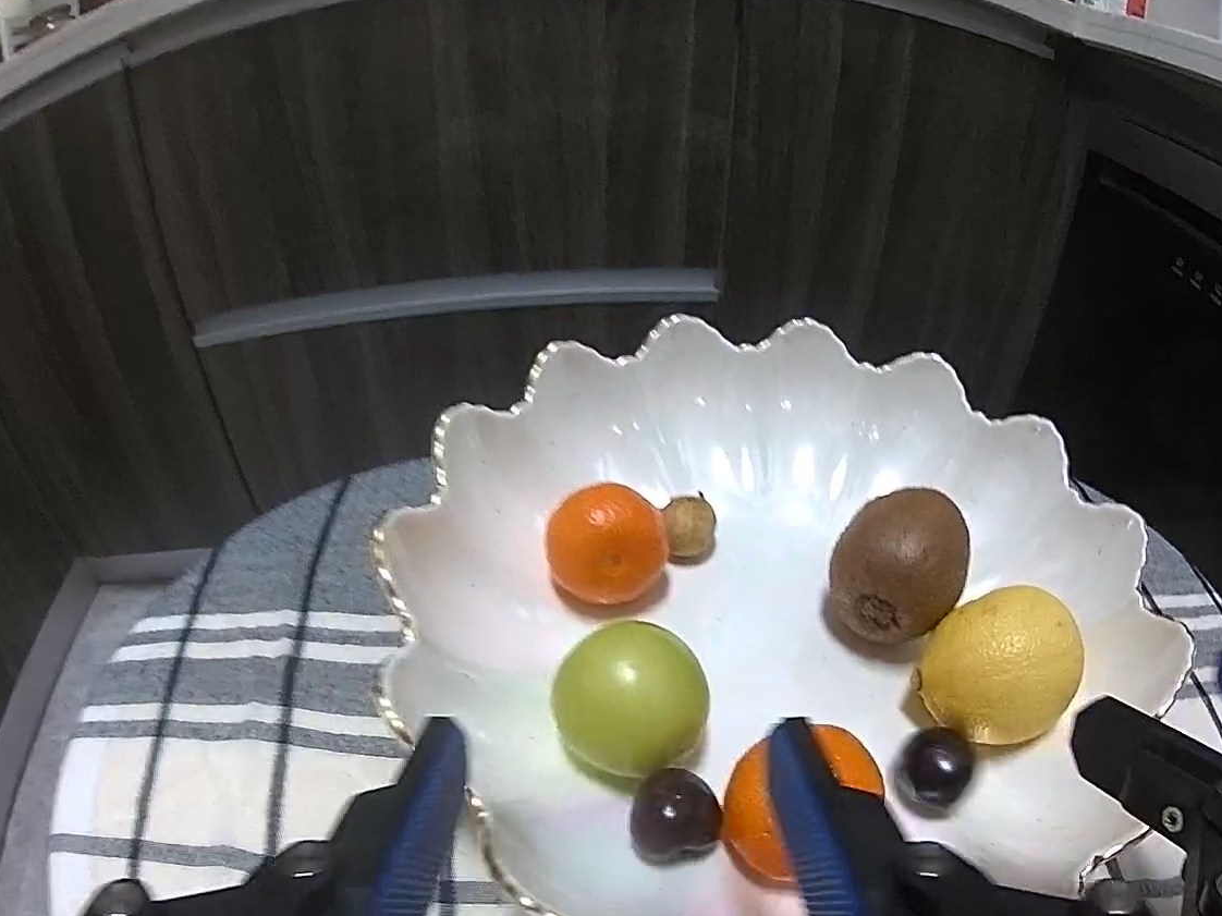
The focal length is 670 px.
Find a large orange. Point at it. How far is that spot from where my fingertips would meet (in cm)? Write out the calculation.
Where the fingertips would meet: at (615, 735), depth ≈ 13.1 cm
Large orange: at (602, 535), depth ≈ 23.7 cm
Ahead = object depth − fingertip depth = 23.7 − 13.1 = 10.6 cm
Right of the fingertips ≈ -0.5 cm
Down from the fingertips ≈ -4.4 cm
Distance = √(ahead² + right² + down²) = √(10.6² + (-0.5)² + (-4.4)²) = 11.5 cm
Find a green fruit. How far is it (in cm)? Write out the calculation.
Location: (633, 693)
Edges: (561, 732), (699, 663)
Size in pixels = √((699 − 561)² + (732 − 663)²) = 154 px
Real size ≈ 4.5 cm
Distance from the camera = focal length × real size / size in pixels = 670 × 4.5 / 154 = 19.6 cm
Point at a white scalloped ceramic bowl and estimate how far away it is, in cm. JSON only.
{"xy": [790, 431], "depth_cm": 30.5}
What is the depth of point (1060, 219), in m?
0.56
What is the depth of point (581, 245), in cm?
61.3
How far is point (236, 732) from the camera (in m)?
0.23
